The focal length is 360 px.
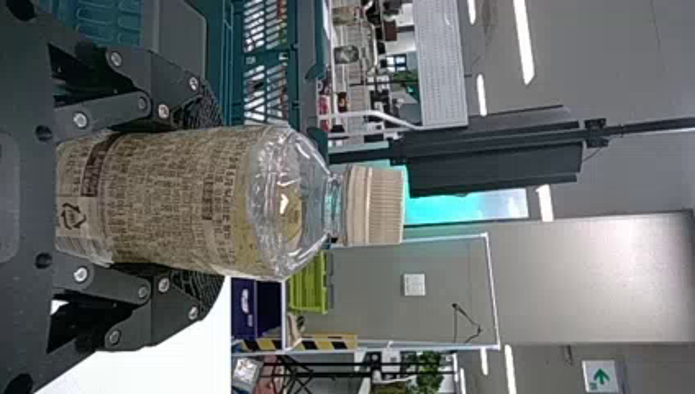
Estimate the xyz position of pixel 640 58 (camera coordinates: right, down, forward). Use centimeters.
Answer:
(191.9, -91.6, 235.7)

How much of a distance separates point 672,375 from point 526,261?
1.135m

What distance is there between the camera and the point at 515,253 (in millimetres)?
2038

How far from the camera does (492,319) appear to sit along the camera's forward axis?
78.87 inches

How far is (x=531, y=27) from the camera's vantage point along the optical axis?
3.996 metres

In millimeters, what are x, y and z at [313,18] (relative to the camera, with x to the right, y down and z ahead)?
(-61, -274, 551)

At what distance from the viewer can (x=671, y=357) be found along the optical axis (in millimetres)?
2112

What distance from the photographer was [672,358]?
2097 millimetres

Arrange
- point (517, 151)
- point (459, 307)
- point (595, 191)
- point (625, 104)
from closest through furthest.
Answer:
point (517, 151)
point (459, 307)
point (625, 104)
point (595, 191)

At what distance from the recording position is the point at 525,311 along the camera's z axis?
1.984 meters

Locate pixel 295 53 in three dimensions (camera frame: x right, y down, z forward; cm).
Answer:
(-8.8, -21.9, 54.8)

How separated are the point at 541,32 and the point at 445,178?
10.608 feet

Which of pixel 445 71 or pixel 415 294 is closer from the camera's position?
pixel 445 71

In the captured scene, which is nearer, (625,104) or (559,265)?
(559,265)

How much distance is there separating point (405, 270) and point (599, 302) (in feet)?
3.477

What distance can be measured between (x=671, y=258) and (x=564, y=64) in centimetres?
211.1

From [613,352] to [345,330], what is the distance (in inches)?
81.69

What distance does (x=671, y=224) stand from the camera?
1938 millimetres

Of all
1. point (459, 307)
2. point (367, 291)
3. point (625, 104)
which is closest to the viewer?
point (459, 307)

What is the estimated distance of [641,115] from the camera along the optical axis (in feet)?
7.633

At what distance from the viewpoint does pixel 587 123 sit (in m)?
1.372

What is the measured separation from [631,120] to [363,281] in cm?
213.5
